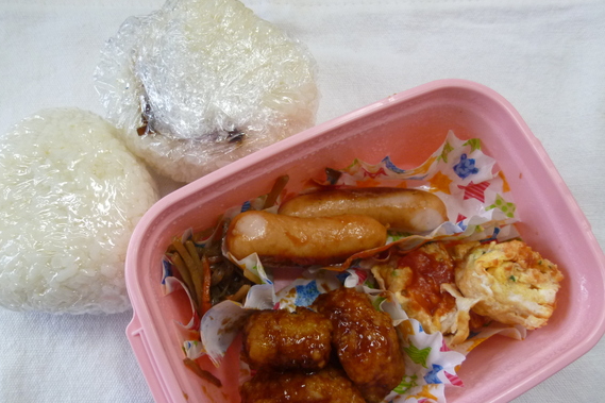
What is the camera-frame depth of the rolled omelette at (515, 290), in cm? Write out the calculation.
Opposite edges: (455, 279), (563, 279)
True size across the view ≈ 5.0 cm
Size in the image = 563 − 455 = 108 px
Focal length ≈ 470 px
Distance from the camera = focal length × true size / size in the image = 470 × 5.0 / 108 = 21.8 cm
